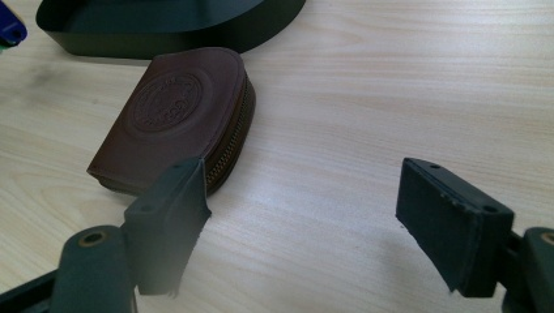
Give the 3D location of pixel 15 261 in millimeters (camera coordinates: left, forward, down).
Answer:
(165, 178, 67)

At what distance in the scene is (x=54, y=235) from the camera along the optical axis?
181 millimetres

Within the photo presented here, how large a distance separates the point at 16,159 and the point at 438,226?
299 millimetres

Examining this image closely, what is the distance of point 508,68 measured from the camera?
15.8 centimetres

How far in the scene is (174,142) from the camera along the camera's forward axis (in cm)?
15.6

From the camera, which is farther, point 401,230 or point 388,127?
point 388,127

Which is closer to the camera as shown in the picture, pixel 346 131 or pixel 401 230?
pixel 401 230

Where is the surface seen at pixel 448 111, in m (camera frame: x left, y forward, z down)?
(-0.095, 0.155, -0.025)

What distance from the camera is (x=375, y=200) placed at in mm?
142

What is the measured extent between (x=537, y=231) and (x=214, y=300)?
0.126 meters

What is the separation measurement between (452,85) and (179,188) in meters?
0.161

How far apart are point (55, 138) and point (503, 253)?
289 millimetres

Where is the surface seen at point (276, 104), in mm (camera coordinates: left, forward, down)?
(0, 189, -34)

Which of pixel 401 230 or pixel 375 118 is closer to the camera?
pixel 401 230

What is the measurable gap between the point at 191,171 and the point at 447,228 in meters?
0.073

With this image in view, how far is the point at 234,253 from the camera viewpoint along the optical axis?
14.6 cm

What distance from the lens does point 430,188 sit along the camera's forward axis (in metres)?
0.080

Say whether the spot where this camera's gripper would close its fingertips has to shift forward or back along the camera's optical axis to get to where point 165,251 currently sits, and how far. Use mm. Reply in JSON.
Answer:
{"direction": "back", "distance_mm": 45}

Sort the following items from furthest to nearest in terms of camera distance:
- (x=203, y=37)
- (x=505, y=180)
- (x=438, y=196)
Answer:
1. (x=203, y=37)
2. (x=505, y=180)
3. (x=438, y=196)

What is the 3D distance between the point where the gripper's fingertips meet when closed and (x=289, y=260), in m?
0.051

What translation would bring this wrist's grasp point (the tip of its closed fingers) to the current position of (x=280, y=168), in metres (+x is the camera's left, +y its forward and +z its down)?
(0.007, 0.052, 0.001)

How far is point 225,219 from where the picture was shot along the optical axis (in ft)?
0.515

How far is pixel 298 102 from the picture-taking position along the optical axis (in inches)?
7.28

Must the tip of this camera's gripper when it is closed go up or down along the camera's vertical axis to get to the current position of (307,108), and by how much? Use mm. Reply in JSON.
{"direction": "up", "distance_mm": 37}

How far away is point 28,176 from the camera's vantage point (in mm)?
216

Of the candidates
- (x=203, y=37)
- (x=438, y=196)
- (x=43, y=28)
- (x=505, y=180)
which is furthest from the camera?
(x=43, y=28)

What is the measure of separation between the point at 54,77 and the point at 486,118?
1.187 ft
